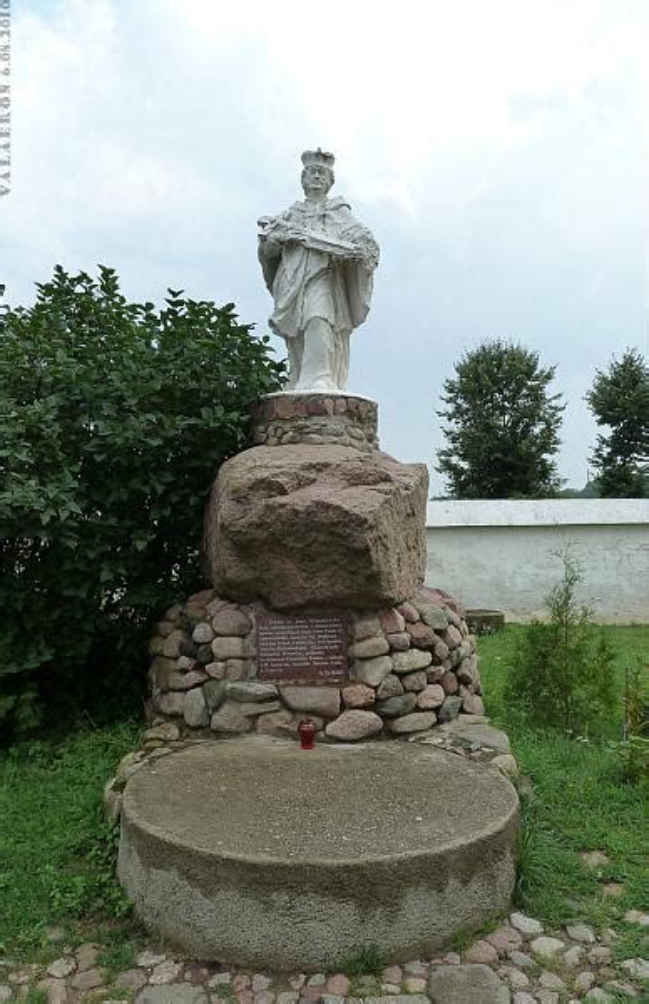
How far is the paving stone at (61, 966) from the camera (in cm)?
250.8
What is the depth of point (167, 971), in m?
2.443
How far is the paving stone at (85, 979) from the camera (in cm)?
243.8
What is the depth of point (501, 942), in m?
2.584
